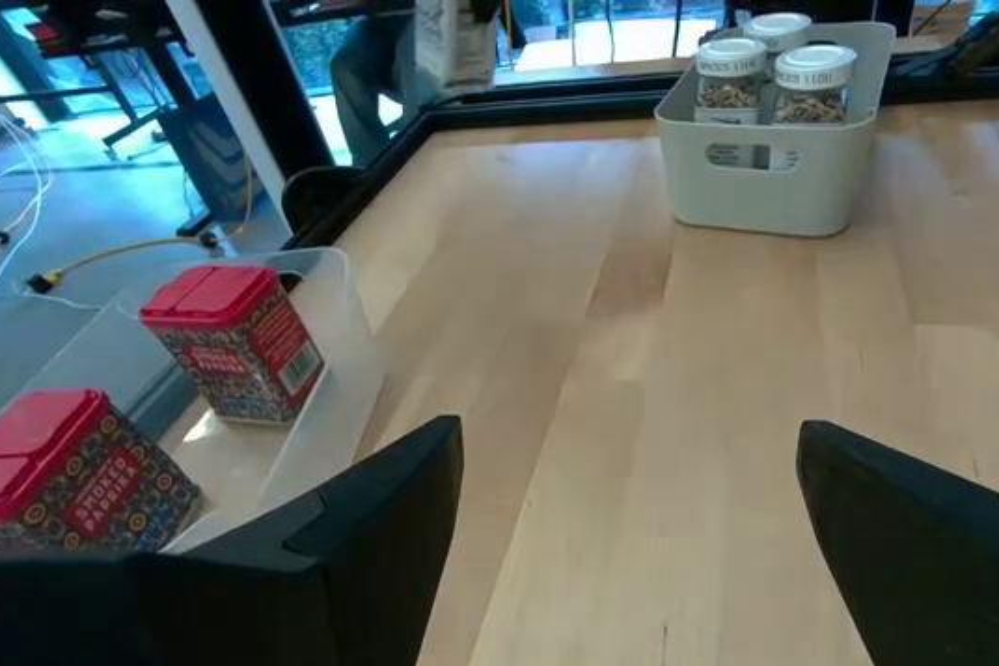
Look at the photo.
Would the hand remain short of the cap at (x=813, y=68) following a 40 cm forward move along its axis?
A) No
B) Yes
A
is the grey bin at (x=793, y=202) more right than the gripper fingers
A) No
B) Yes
B
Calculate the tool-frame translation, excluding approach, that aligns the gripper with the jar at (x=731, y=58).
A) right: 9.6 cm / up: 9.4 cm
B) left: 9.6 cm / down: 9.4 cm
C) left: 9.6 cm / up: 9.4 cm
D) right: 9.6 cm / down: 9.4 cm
A
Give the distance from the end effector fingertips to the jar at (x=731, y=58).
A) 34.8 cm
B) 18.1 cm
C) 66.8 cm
A
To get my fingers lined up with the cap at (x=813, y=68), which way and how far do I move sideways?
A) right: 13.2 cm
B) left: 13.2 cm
A
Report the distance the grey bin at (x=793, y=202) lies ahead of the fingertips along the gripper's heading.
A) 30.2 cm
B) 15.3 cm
A
